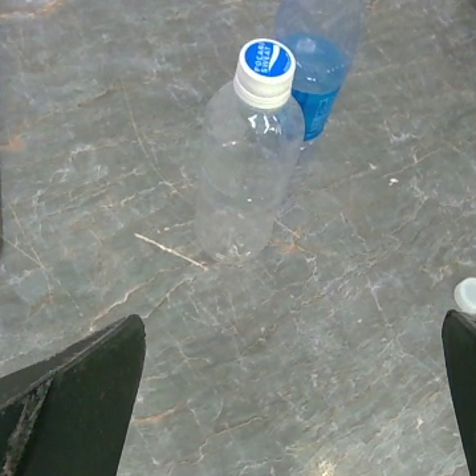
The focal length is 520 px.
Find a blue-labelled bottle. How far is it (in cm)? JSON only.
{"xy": [322, 8], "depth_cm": 34.6}
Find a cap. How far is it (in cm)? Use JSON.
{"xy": [472, 295], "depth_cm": 47.8}
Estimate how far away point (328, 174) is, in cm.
50.7
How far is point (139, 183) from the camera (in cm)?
45.7
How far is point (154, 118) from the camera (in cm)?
48.7
